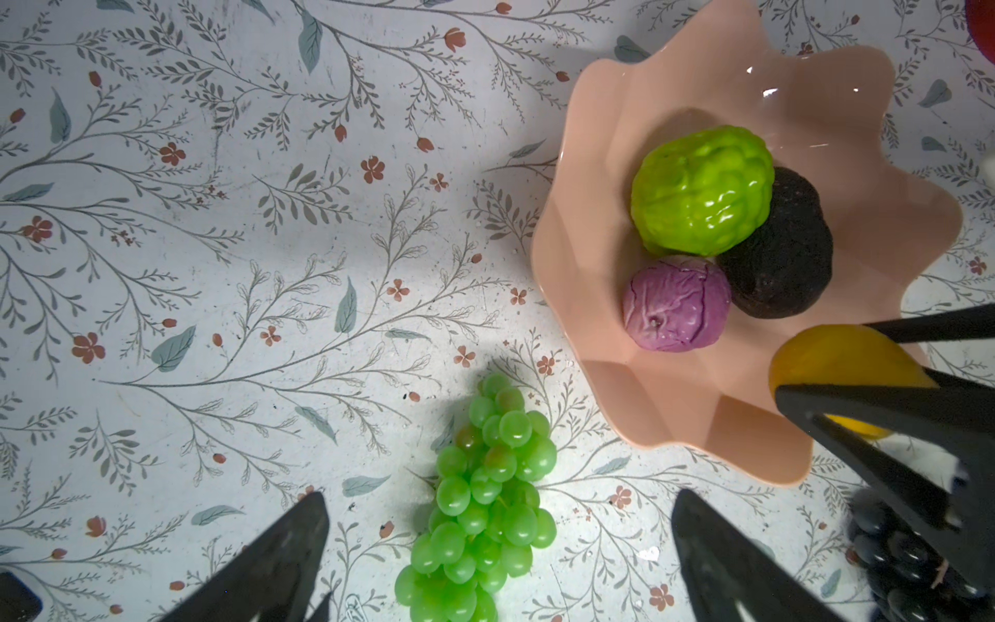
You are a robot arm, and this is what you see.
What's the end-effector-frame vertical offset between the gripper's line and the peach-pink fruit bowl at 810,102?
99 millimeters up
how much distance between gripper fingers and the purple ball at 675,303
About 149 millimeters
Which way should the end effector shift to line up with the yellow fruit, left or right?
Right
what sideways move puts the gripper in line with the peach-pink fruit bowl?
199 millimeters to the right
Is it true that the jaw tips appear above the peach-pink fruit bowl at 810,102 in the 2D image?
No
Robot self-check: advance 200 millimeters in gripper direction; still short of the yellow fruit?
No
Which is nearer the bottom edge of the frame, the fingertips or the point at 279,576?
The point at 279,576
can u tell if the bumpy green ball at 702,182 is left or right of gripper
Right
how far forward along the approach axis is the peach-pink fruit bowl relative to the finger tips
About 187 millimeters
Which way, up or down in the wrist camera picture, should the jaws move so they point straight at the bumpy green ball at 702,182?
Up
